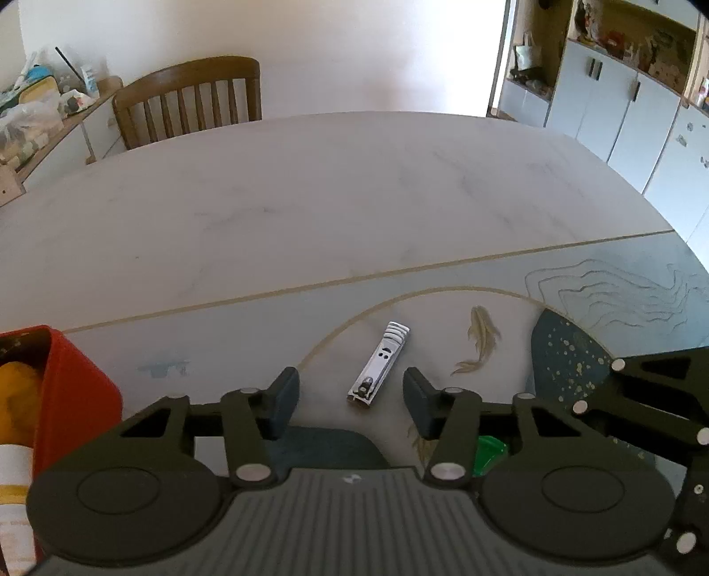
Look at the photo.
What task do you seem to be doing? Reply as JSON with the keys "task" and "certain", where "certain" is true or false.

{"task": "reaching for the small silver object on the table, probably to pick it up", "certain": false}

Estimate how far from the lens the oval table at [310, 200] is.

27.1 centimeters.

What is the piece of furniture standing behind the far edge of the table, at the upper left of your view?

A wooden chair

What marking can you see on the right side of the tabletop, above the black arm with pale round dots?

There are thin, wavy lines on a pale blue-grey area.

